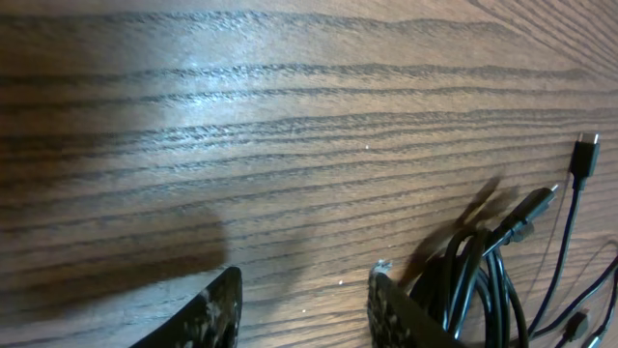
can u tell if the silver connector at (589, 138) is left or right of gripper -> Right, as far as I can tell.
how far ahead along the gripper direction is the silver connector at (589, 138)
I need it in cm. -> Roughly 14.3 cm.
